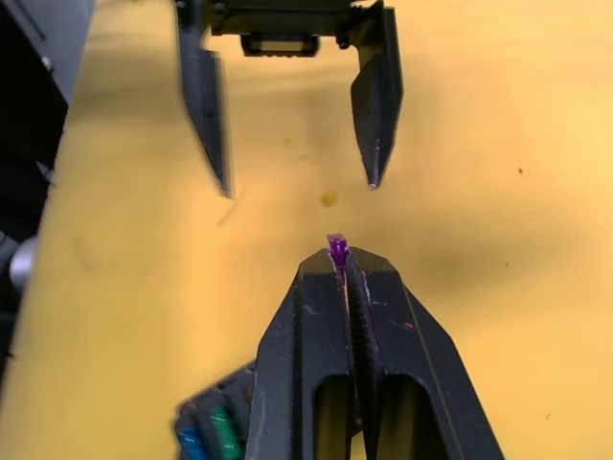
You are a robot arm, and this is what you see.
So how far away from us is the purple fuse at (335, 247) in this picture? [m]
0.099 m

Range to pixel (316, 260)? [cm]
8.7 cm

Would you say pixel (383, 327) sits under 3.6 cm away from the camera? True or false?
False

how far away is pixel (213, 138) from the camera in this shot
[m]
0.145 m

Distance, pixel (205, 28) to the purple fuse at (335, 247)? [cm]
11.5 cm

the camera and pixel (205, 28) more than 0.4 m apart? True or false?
False

